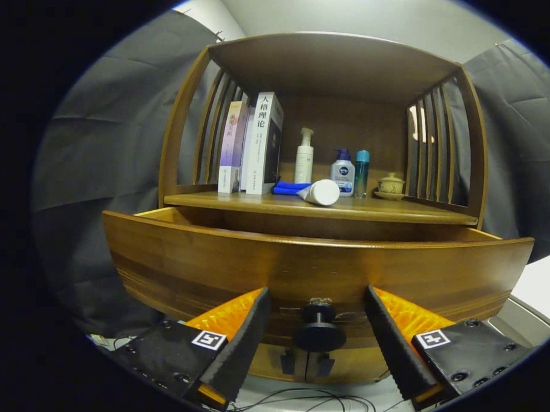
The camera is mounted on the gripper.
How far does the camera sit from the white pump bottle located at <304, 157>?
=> From where the picture was taken, the white pump bottle located at <304, 157> is about 482 mm away.
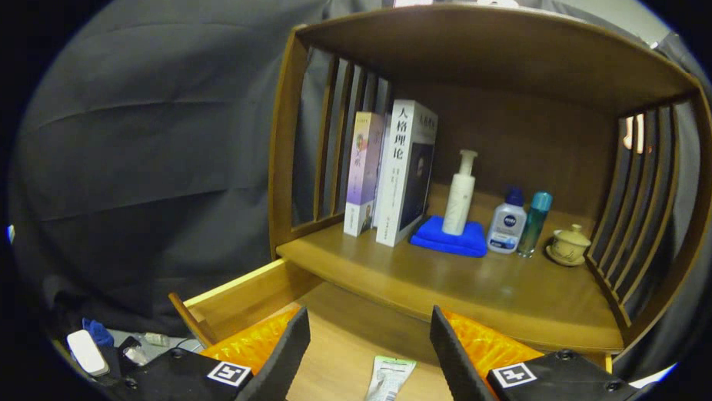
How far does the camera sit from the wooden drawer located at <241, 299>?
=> From where the picture was taken, the wooden drawer located at <241, 299> is about 302 mm away.
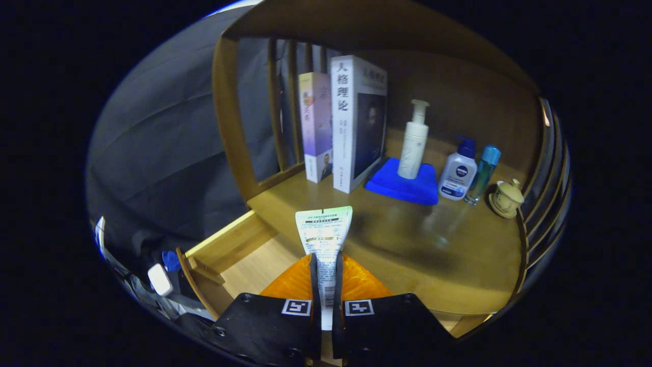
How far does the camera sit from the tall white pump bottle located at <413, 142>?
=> From where the picture was taken, the tall white pump bottle located at <413, 142> is about 266 mm away.
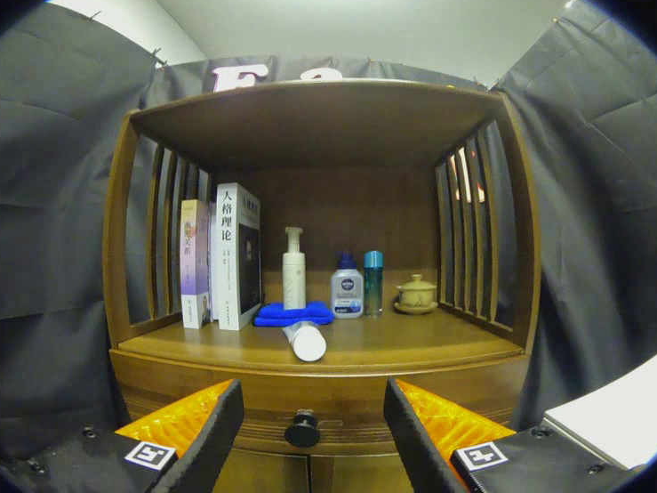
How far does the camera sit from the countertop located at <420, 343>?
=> From where the picture was taken, the countertop located at <420, 343> is about 358 mm away.
